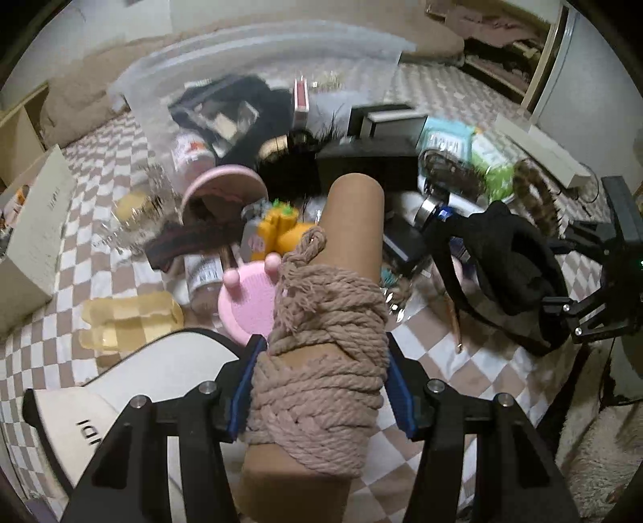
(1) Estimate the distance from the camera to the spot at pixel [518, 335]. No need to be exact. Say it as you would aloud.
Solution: twenty-two centimetres
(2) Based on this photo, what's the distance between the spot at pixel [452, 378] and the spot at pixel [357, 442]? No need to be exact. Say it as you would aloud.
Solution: eighteen centimetres
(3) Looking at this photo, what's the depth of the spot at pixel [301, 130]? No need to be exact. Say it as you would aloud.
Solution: twenty-seven centimetres
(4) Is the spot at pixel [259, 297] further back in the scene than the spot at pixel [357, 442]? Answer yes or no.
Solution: yes
